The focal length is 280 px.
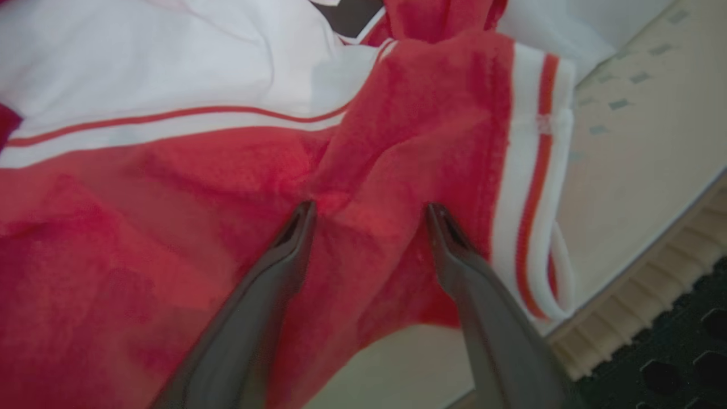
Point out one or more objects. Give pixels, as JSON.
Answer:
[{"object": "clothing", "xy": [142, 238]}]

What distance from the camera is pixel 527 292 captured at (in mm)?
93

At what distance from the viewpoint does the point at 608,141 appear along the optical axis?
0.357ft

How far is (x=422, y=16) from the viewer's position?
12.5cm

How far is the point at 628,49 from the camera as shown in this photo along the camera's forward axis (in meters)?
0.118

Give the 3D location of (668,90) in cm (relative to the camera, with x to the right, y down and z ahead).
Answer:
(11.4, -3.9, 9.9)

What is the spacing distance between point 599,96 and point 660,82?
0.021 metres

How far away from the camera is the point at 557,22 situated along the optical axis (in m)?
0.126

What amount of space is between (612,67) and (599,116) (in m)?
0.028

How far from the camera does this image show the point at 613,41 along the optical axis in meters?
0.121

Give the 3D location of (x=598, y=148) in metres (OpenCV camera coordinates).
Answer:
(0.094, -0.019, 0.110)

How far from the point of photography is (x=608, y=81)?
4.76 inches

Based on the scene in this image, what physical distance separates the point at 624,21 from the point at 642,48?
15 millimetres

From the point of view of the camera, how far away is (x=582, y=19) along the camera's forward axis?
0.404 ft
